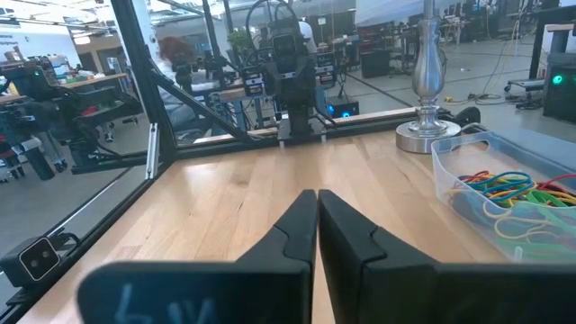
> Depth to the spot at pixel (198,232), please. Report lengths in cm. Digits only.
44.2
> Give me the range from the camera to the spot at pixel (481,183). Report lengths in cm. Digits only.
37.4
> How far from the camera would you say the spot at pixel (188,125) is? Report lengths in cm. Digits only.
91.8
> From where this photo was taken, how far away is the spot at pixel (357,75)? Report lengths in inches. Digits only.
149.3
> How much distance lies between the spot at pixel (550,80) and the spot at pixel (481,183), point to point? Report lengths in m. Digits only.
3.594
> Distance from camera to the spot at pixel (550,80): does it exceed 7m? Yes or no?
No.
